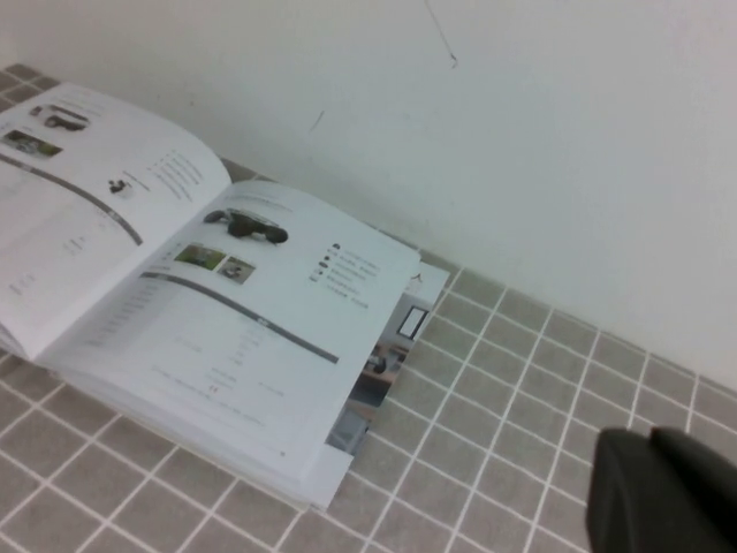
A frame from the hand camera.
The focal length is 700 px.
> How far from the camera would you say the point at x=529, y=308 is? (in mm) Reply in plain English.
It's roughly 674 mm from the lens.
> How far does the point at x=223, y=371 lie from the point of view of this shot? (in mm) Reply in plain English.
I'd estimate 504 mm.
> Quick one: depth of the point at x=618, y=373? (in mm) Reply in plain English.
637 mm or so.
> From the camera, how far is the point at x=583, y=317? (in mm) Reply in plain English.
Approximately 678 mm.
